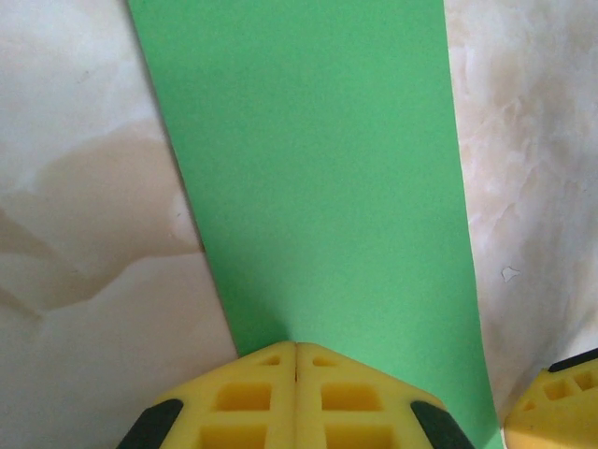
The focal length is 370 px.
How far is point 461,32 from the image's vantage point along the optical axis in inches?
4.87

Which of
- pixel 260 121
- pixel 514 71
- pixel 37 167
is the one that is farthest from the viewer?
pixel 514 71

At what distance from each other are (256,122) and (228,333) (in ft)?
0.160

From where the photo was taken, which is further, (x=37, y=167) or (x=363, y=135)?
(x=363, y=135)

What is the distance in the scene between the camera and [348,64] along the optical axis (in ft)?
0.319

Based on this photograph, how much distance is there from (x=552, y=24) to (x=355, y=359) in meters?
0.169

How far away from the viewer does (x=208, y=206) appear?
0.079m

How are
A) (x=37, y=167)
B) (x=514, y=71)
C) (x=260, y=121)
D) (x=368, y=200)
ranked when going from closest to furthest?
(x=37, y=167) → (x=260, y=121) → (x=368, y=200) → (x=514, y=71)

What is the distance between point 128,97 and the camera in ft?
0.224

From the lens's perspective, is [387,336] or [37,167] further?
[387,336]

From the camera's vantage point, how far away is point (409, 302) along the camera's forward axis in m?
0.121

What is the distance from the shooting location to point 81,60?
63 mm

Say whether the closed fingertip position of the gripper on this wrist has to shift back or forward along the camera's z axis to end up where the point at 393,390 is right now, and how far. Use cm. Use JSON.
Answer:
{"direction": "back", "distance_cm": 2.6}

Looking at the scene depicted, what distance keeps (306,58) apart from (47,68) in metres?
0.055

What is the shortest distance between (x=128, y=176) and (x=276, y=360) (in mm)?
50

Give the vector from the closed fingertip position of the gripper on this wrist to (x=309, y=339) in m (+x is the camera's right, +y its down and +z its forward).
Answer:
(0.004, -0.005, 0.005)

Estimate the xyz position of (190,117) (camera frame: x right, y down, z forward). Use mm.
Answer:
(-21, -23, 75)

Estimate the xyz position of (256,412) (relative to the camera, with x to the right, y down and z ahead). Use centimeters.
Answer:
(-0.6, 3.0, 6.0)

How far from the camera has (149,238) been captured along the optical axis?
7.3cm

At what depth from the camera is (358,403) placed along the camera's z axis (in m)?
0.073

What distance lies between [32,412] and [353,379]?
0.058 m

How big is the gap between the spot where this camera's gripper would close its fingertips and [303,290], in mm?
18

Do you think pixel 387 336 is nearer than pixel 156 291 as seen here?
No

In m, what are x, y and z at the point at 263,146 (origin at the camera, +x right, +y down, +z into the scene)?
(-0.007, -0.019, 0.085)

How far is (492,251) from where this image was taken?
15.0cm

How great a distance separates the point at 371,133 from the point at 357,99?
0.41 inches

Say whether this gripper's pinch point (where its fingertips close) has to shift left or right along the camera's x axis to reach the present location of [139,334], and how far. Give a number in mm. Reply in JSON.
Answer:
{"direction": "left", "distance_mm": 32}
